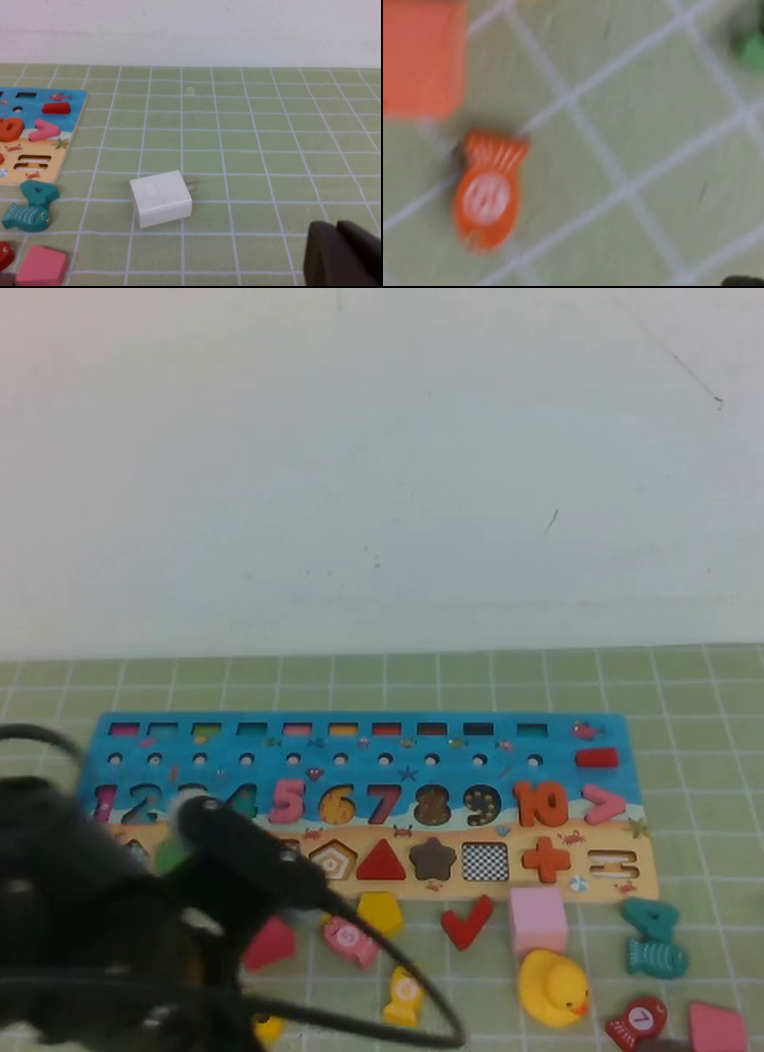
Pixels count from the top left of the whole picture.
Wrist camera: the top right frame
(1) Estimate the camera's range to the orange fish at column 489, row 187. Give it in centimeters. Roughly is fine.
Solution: 24
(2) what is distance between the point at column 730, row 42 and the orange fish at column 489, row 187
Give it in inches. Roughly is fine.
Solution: 4
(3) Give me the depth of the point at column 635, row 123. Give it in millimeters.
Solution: 253
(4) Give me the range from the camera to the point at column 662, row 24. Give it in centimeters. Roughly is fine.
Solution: 25
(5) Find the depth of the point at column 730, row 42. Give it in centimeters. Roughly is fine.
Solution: 25
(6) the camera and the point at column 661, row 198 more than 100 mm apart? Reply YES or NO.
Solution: YES.
